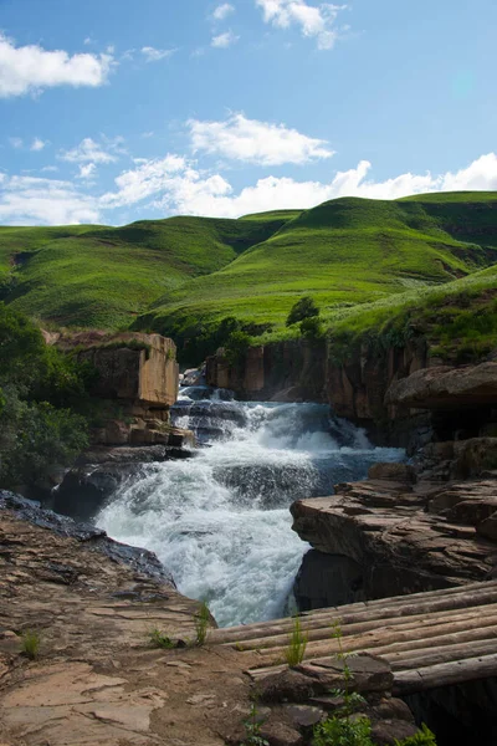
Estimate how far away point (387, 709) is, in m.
4.578
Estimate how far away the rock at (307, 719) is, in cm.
437.1
